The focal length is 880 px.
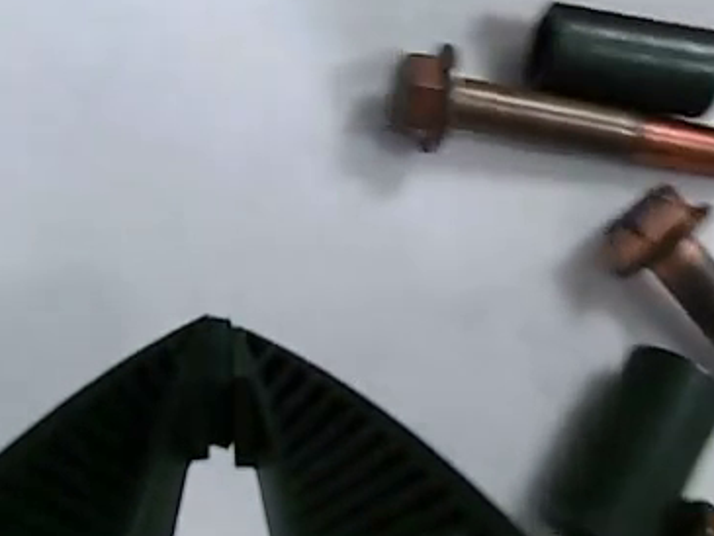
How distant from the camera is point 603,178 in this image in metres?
0.176

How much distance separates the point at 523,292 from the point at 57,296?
0.275 ft

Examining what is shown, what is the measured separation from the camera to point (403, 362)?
159mm

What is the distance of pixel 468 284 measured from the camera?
0.165 meters

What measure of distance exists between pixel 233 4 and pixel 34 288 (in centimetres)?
6.8

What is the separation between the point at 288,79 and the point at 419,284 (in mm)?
47

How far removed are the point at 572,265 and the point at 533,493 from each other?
0.140ft

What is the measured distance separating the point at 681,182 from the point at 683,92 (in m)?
0.018

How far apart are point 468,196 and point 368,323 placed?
3.2 centimetres

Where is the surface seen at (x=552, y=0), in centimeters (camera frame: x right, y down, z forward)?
(3.7, -5.1, 17.1)

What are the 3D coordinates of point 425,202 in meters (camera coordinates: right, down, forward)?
(0.013, -0.012, 0.168)

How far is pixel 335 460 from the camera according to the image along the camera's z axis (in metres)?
0.104

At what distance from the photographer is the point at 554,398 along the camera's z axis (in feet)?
0.533

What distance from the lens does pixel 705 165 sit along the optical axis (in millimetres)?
173

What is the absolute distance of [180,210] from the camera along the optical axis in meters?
0.158

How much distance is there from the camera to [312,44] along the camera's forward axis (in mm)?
172

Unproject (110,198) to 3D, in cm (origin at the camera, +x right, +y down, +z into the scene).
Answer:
(-4.4, -1.2, 15.5)

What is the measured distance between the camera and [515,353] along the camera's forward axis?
6.43 inches
